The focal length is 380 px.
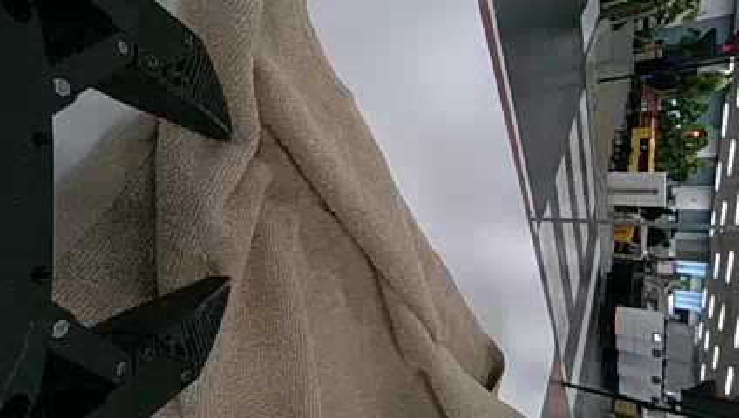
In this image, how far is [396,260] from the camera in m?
0.29

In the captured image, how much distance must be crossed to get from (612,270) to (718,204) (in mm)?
3458

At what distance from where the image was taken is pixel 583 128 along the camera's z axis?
5429 mm

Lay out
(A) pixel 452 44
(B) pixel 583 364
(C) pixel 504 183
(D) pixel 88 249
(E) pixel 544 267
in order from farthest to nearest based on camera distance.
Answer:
1. (B) pixel 583 364
2. (E) pixel 544 267
3. (C) pixel 504 183
4. (A) pixel 452 44
5. (D) pixel 88 249

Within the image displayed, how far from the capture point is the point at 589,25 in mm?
5823

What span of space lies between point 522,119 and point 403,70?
3241 mm

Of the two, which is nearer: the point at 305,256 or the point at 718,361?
the point at 305,256

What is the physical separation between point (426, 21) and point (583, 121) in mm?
5986

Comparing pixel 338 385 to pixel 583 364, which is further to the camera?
pixel 583 364

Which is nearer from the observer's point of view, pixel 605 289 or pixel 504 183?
pixel 504 183

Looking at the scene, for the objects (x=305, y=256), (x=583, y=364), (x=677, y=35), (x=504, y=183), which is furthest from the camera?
(x=677, y=35)

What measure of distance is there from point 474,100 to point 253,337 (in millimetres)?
391

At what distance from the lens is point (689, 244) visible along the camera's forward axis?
331.89 inches

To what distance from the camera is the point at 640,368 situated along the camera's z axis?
6.77 meters

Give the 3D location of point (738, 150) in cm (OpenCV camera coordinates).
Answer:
(839.3, -129.6, 853.1)

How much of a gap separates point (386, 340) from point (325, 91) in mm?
203

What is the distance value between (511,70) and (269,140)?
3.24m

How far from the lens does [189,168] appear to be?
0.576 feet

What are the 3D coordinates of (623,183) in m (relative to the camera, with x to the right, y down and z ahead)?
(4.348, -0.407, 6.425)

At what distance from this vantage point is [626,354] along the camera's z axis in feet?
22.55

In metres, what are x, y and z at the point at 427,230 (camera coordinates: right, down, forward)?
(0.060, 0.024, 0.390)

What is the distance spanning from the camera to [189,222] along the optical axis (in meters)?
0.17

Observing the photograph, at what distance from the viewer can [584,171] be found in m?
5.54
